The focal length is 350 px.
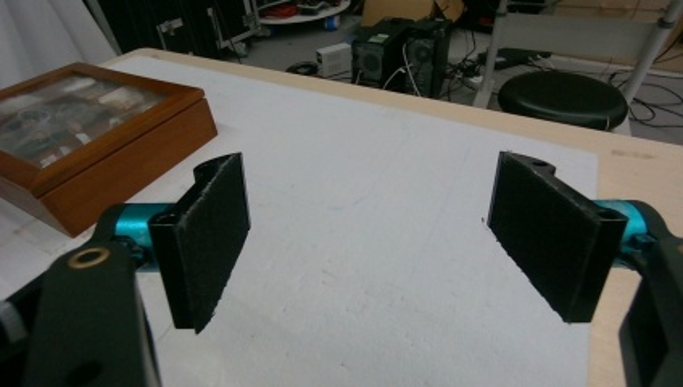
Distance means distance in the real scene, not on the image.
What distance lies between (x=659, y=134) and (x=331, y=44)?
6.582ft

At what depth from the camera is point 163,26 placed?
1.874 m

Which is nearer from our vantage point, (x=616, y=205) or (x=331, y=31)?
(x=616, y=205)

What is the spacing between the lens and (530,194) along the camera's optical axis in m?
0.089

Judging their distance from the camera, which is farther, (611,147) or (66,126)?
(611,147)

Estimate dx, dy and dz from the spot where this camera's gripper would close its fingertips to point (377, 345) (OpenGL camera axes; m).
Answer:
(0.016, -0.097, -0.123)

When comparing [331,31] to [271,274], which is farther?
[331,31]

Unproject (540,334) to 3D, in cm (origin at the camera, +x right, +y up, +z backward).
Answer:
(13.4, -9.6, -23.5)

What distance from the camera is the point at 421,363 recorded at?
0.739ft

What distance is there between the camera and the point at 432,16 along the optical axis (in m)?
2.285

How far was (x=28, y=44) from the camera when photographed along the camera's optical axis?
1.407 metres

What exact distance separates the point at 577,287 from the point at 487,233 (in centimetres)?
24.2

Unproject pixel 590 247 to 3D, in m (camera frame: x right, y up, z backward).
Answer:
(0.050, -0.011, -0.070)

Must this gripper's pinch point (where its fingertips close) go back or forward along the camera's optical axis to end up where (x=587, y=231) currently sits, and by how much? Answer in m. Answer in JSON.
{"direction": "back", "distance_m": 0.042}

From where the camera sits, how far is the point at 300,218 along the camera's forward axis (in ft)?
1.079

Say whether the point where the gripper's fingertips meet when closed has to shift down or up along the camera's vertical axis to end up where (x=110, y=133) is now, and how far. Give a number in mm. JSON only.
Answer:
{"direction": "up", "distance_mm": 66}

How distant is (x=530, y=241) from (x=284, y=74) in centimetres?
56.2

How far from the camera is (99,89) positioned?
0.446 meters

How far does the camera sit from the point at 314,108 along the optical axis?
1.581 ft

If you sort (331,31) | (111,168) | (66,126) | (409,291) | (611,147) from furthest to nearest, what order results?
(331,31) > (611,147) > (66,126) > (111,168) > (409,291)

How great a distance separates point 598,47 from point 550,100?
2.899 feet

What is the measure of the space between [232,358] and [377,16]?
8.600 ft

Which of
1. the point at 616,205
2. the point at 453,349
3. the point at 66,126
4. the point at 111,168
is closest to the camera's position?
the point at 616,205

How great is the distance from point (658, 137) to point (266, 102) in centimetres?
181.7

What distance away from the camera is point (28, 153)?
13.55 inches

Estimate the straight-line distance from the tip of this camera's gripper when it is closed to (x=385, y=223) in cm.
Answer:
20.9

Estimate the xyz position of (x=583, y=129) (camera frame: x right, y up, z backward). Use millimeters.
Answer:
(307, 80, -440)
